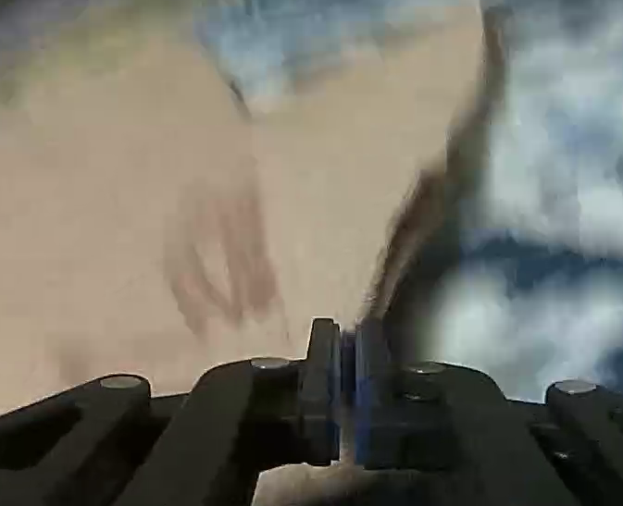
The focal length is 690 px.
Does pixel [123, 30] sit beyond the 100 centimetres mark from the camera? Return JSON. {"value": false}
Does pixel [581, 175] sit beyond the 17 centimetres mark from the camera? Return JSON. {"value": true}
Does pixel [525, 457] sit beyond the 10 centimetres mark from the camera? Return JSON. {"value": false}
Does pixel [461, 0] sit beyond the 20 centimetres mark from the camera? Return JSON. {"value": true}
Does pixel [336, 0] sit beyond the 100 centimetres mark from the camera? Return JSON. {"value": false}
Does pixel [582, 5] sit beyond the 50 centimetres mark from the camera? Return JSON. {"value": false}
